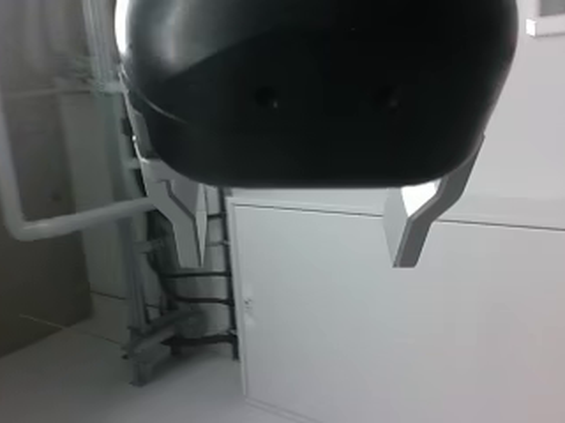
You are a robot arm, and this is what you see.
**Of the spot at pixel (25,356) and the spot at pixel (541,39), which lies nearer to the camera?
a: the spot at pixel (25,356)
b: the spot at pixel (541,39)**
b: the spot at pixel (541,39)

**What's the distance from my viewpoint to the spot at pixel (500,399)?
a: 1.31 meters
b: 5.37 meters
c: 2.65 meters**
a: 1.31 meters

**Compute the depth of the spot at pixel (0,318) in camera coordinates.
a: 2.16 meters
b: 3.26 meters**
a: 2.16 meters

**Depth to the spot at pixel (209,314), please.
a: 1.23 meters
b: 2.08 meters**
b: 2.08 meters

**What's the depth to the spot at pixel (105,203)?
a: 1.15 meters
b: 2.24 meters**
b: 2.24 meters

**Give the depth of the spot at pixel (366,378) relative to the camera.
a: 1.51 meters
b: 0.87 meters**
a: 1.51 meters

